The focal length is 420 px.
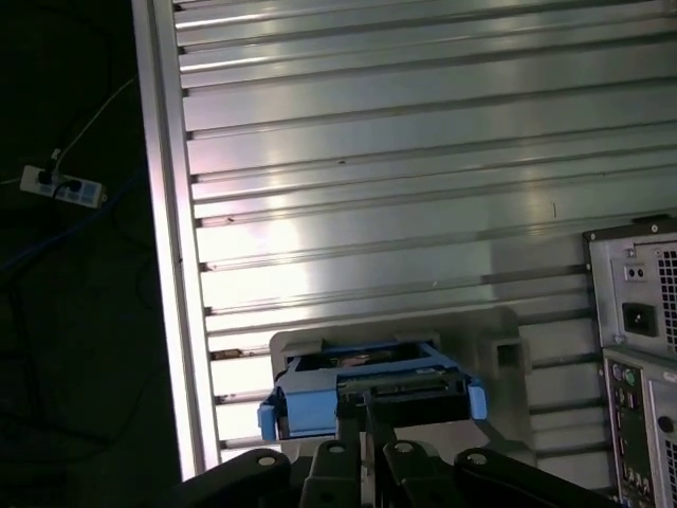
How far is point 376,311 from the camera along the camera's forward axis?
1.229ft

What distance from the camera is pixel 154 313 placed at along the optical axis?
121.2cm

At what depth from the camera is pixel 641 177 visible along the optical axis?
0.372 m

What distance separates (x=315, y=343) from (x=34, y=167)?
125.8cm

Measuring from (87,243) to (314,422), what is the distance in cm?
123.6

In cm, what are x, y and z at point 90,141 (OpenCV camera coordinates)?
(-72.6, -35.0, 122.4)

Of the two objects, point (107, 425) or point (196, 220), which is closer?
point (196, 220)

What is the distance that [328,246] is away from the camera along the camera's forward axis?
37.7 cm

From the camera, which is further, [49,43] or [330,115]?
[49,43]

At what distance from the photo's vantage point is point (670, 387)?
0.288 m

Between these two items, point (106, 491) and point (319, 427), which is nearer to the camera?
point (319, 427)

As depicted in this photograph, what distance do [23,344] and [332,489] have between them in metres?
1.447

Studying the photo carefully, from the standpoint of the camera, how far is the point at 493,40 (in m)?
0.377

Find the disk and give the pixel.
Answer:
[365,365]

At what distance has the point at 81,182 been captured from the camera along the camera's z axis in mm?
1205

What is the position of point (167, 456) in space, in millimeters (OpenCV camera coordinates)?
(-492, 572, 1210)

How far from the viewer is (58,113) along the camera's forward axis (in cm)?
122.9

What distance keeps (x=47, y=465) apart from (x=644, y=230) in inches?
60.15
